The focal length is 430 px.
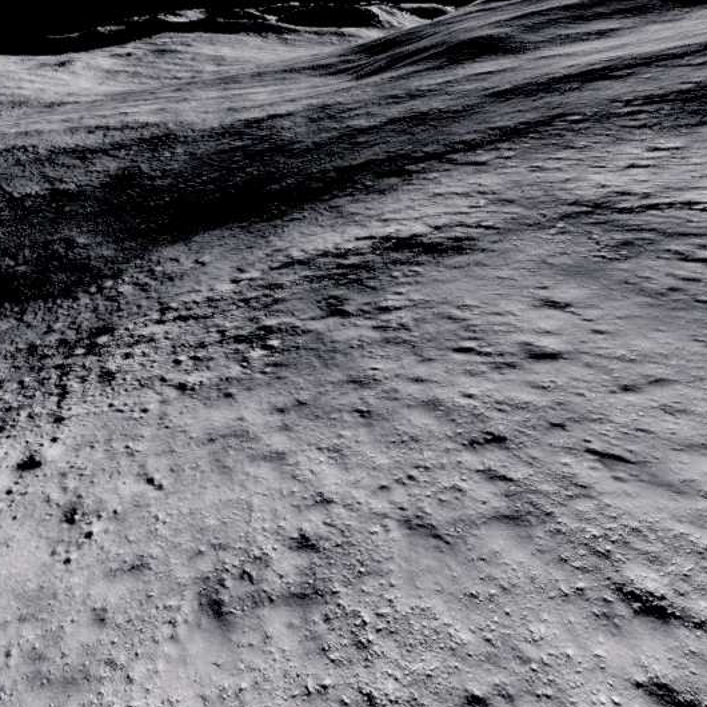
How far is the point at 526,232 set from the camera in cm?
1979

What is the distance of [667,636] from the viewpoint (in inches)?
228

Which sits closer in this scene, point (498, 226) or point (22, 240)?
point (498, 226)

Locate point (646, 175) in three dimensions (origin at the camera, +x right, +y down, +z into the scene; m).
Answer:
(14.77, -8.96, 21.90)

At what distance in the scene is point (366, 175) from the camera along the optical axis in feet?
123

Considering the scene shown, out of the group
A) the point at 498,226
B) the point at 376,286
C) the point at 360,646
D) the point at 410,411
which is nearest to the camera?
the point at 360,646

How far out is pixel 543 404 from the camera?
33.8 ft

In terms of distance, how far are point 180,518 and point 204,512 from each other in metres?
0.61

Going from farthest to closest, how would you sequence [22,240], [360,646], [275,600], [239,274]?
[22,240] > [239,274] > [275,600] > [360,646]

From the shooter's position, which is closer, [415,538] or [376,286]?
[415,538]

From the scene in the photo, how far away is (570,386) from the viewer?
35.0 ft

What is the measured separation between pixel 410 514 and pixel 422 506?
30 cm

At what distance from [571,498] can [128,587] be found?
8979 mm

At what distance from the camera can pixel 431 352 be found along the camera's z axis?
1364cm

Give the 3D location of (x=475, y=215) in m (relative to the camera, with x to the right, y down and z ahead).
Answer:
(6.64, -7.49, 23.49)

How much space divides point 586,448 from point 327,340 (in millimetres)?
9767

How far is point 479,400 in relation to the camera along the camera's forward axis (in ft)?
36.2

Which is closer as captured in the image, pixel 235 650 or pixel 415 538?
pixel 235 650

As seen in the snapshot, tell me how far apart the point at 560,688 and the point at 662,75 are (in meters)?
48.1

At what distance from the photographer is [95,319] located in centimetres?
2947

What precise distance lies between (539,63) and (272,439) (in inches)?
2682

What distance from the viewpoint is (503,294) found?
15669mm

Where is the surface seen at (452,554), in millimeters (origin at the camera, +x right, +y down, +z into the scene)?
(1769, 3585, 7547)
